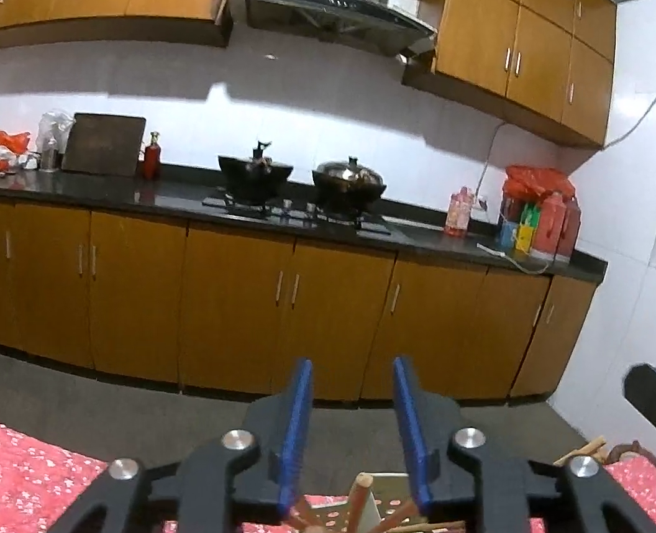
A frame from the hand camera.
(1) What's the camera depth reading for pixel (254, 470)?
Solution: 0.07 m
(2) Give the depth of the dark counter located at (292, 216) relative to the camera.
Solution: 1.41 m
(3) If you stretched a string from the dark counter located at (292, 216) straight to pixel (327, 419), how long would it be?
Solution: 0.83 m
